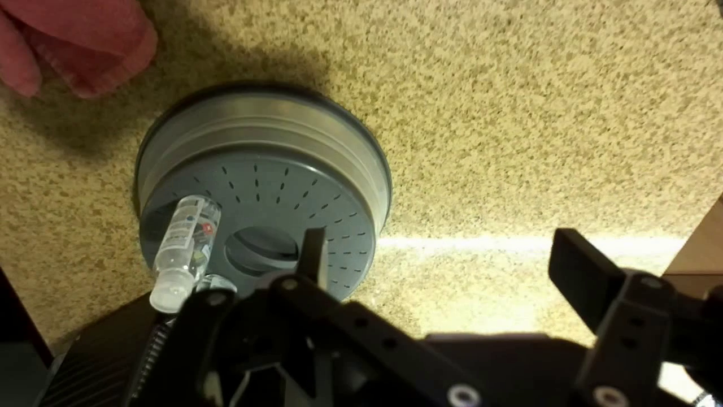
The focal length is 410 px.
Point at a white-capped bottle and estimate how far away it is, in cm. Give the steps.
Location: (186, 242)
Edges: (159, 248), (208, 260)
Span in the image = sqrt((208 - 159)**2 + (260 - 248)**2) = 50 px
Physical span ~ 3.4 cm
Distance = focal length * physical span / span in the image = 410 * 3.4 / 50 = 27.9 cm
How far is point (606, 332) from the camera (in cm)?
9.0
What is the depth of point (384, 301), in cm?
56.5
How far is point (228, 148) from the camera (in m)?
0.326
